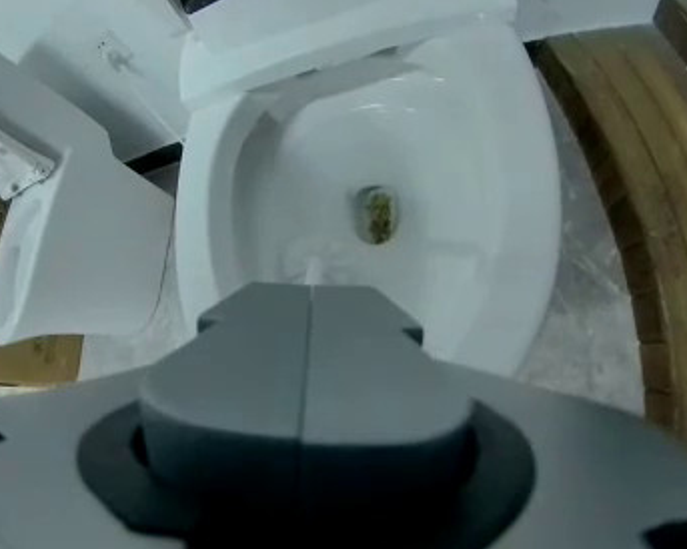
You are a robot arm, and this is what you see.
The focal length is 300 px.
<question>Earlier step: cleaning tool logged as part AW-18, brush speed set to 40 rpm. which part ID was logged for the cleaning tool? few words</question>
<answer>AW-18</answer>
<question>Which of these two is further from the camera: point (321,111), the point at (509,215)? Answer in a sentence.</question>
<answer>Point (321,111) is further away.</answer>
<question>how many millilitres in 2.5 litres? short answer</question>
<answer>2500 mL</answer>
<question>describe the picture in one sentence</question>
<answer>A grey gripper points down at an open white toilet with greenish-brown matter at the bottom, with another white fixture on the left and a curved wooden structure on the right.</answer>
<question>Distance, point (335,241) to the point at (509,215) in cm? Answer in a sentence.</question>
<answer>I'd say 27.5 centimeters.</answer>
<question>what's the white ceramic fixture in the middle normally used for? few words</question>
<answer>Flushing away human waste</answer>
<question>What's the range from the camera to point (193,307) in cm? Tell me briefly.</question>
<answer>Depth: 26.6 centimeters.</answer>
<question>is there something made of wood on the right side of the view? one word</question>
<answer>Yes</answer>
